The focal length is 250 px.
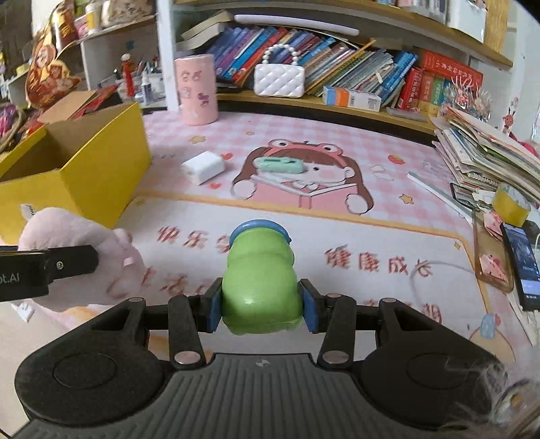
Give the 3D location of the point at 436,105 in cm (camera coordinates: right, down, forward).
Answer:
(54.4, -37.0, 57.4)

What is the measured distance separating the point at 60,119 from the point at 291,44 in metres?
0.731

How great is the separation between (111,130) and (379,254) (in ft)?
1.233

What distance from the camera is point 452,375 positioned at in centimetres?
4.0

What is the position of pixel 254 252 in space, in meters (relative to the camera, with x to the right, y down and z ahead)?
(-0.004, 0.015, 0.135)

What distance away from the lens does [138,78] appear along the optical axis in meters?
0.741

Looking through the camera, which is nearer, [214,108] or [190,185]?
[190,185]

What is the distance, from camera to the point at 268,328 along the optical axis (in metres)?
0.115

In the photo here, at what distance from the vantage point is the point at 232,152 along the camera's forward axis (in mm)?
446

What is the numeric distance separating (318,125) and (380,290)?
44.2 cm

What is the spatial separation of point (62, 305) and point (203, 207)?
228 mm

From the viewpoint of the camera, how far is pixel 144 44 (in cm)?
76.1

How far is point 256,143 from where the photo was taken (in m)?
0.475

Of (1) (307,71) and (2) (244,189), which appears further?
(1) (307,71)

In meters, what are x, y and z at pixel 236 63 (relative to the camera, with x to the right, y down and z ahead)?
(-0.070, -0.453, 0.601)

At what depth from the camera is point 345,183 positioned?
382mm

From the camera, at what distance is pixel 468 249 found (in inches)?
10.93

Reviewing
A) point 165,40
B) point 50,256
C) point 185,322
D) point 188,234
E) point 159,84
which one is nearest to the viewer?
point 185,322

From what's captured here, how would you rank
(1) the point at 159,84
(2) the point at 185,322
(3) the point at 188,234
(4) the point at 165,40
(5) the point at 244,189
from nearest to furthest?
1. (2) the point at 185,322
2. (3) the point at 188,234
3. (5) the point at 244,189
4. (4) the point at 165,40
5. (1) the point at 159,84

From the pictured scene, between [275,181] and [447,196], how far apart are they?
1.027 feet

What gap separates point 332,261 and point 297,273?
0.044 meters

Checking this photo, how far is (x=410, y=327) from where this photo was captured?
0.071 metres
